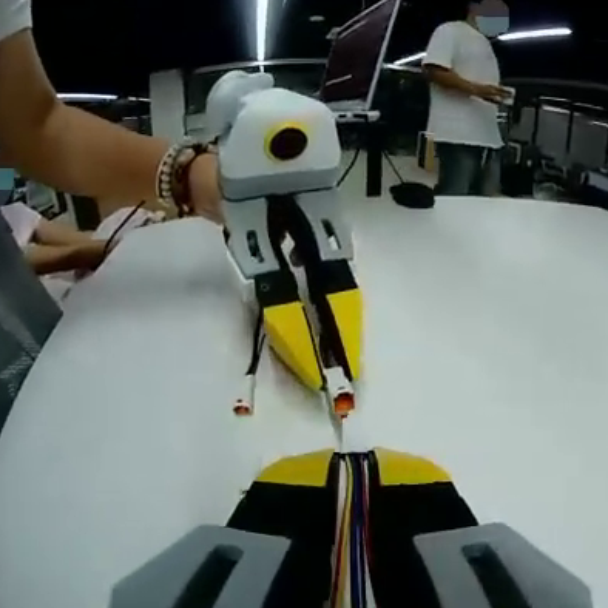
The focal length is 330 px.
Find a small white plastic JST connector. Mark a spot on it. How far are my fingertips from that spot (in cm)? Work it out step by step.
Where the fingertips would meet: pixel (373, 441), depth ≈ 12.8 cm
Small white plastic JST connector: pixel (340, 392), depth ≈ 15.8 cm
Forward = object depth − fingertip depth = 15.8 − 12.8 = 3.0 cm
Right of the fingertips ≈ -1.4 cm
Down from the fingertips ≈ -1.4 cm
Straight-line distance = √(forward² + right² + down²) = √(3.0² + (-1.4)² + (-1.4)²) = 3.6 cm
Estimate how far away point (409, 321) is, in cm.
24.7
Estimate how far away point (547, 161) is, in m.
3.978
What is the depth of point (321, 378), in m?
0.164
